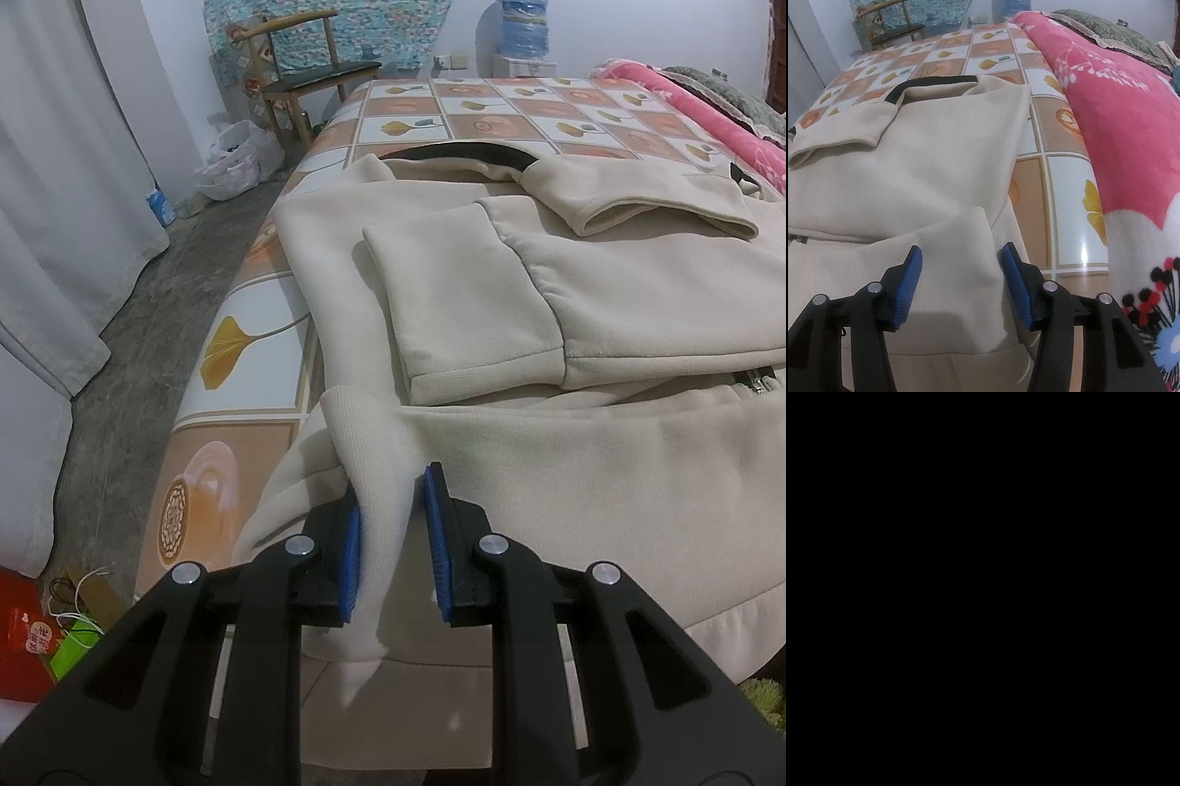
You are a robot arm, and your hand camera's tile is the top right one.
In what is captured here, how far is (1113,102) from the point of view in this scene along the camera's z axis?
0.179 meters

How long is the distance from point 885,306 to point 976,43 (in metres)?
0.509

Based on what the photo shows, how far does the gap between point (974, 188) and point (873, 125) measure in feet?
0.451

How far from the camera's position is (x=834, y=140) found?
176mm

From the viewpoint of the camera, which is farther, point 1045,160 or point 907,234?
point 1045,160

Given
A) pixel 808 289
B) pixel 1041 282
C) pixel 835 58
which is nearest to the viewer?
pixel 1041 282

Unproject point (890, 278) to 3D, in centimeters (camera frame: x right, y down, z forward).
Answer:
(-4.3, 3.9, 8.0)

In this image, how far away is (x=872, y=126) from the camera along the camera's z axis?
0.590ft

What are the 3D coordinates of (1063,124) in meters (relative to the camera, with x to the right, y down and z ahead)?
(0.081, -0.072, 0.180)

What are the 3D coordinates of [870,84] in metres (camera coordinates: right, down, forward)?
(-0.228, -0.240, 0.318)

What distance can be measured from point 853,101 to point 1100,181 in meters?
0.410

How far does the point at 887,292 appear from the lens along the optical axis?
0.070 metres

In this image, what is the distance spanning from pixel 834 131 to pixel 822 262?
159mm

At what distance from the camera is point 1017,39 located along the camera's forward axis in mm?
351

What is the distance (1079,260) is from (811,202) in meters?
0.255

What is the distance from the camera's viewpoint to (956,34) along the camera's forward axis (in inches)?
17.17

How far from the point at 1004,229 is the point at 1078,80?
23.9 centimetres

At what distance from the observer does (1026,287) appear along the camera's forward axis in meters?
0.079

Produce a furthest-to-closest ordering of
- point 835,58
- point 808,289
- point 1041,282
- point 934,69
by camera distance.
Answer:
point 835,58 → point 934,69 → point 808,289 → point 1041,282

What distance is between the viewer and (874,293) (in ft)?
0.216

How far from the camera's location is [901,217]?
0.131 metres

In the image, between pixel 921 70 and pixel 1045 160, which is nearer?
pixel 1045 160

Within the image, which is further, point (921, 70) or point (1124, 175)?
point (921, 70)
